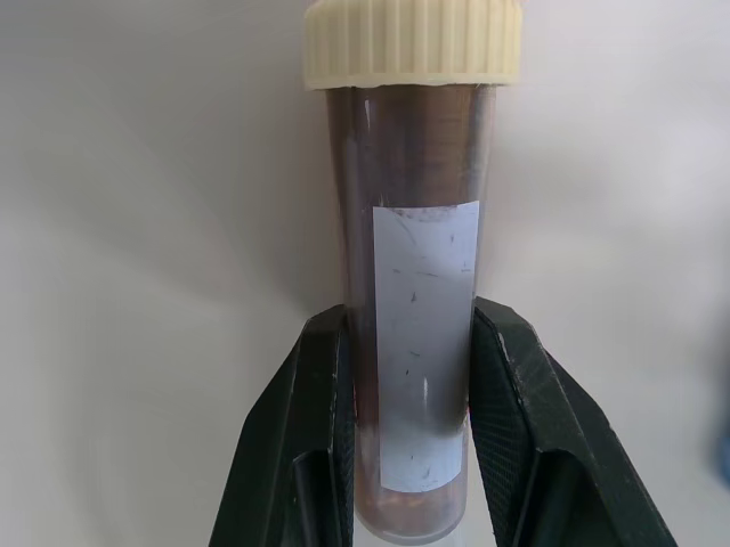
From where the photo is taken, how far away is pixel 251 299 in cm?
10.2

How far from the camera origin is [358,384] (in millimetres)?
87

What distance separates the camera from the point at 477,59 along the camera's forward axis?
62mm

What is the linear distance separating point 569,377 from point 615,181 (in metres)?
0.055

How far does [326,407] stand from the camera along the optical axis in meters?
0.065

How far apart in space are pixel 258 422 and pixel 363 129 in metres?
0.046

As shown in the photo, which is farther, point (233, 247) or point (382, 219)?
point (233, 247)

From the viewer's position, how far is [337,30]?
0.062 meters

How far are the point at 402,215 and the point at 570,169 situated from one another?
0.050 meters

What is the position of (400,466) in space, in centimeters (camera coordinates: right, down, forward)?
(0.7, 3.7, 8.8)

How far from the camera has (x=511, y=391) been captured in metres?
0.065

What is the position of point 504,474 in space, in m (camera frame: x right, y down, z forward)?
(0.022, 0.031, 0.069)

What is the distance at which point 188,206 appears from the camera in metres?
0.095

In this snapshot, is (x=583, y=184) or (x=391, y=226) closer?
(x=391, y=226)

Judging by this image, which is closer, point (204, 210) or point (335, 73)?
point (335, 73)

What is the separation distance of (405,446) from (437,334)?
0.083ft

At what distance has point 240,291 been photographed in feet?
0.333

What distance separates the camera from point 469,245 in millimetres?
73

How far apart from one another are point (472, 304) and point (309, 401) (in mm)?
33

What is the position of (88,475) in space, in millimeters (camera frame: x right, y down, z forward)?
(-74, 53, 119)

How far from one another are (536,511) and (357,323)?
40 millimetres
